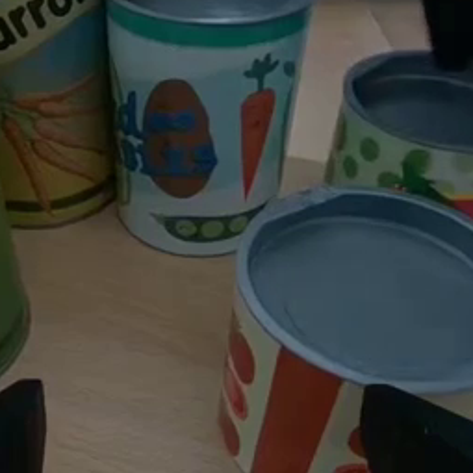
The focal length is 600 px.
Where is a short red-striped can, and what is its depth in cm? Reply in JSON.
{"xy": [381, 345], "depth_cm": 12.4}
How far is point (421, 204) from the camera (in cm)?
14.6
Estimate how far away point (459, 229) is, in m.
0.142
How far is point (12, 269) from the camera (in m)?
0.172
